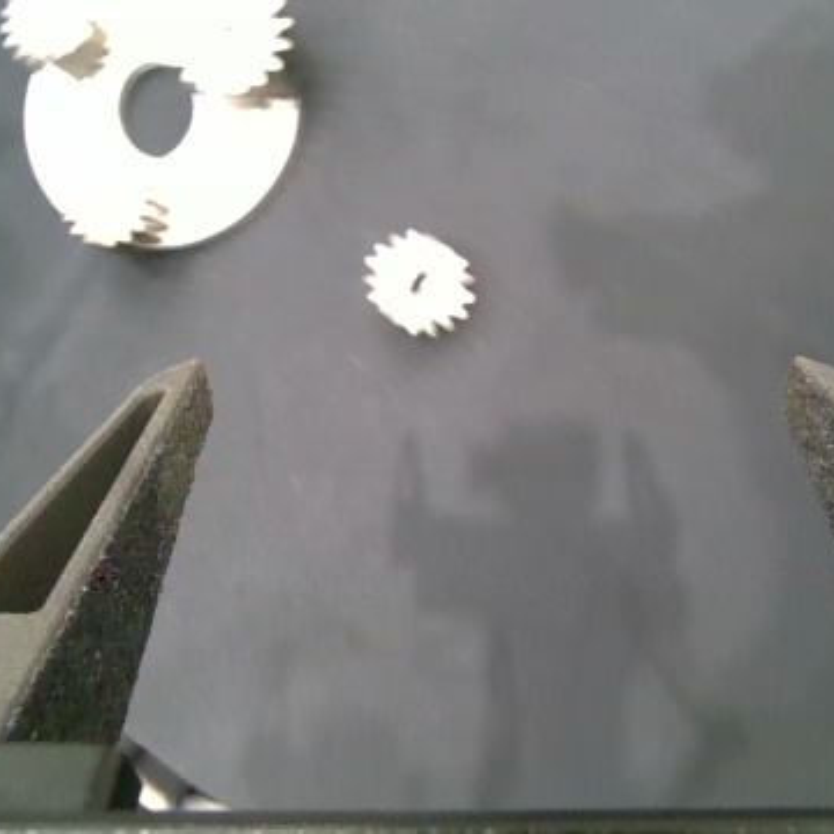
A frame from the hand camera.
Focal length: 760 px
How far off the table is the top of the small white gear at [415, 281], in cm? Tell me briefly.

Its top is 2.7 cm up.

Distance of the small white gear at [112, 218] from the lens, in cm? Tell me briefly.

Roughly 34.6 cm.

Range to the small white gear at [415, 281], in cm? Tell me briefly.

Looks like 33.5 cm.

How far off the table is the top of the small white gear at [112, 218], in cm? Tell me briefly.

Its top is 3.6 cm up.

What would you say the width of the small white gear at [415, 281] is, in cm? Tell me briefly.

Best guess: 4.8 cm.

